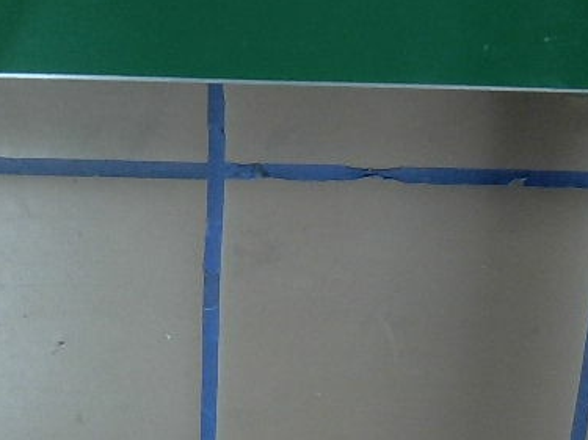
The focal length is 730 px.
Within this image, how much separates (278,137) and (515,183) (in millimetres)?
145

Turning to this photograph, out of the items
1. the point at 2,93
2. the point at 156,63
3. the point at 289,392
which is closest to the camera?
the point at 156,63

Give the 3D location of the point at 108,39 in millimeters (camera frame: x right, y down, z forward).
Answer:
(-89, -86, 347)

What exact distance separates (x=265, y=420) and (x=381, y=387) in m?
0.077

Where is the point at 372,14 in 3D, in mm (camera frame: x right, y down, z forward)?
(37, -97, 357)

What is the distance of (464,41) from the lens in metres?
0.363

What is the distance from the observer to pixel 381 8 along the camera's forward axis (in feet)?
1.172

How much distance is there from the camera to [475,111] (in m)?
0.442

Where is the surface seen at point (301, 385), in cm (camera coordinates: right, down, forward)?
(0.5, 10.6, 46.0)

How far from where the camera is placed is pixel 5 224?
42.8 cm

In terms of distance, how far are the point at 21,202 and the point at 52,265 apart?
4.2cm

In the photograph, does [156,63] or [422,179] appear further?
[422,179]

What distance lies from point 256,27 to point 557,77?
5.80 inches

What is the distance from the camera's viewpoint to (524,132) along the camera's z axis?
17.58 inches

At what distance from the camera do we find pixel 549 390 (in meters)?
0.475

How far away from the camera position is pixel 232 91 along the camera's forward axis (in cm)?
42.7

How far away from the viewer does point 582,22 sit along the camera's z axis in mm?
368

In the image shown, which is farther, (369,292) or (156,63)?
(369,292)

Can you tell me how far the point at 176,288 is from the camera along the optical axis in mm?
443

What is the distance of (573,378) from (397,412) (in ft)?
0.371

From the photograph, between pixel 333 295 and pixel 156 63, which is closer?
pixel 156 63

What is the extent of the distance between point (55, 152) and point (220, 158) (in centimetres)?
9.8

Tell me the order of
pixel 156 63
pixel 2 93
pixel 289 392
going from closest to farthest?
pixel 156 63 → pixel 2 93 → pixel 289 392
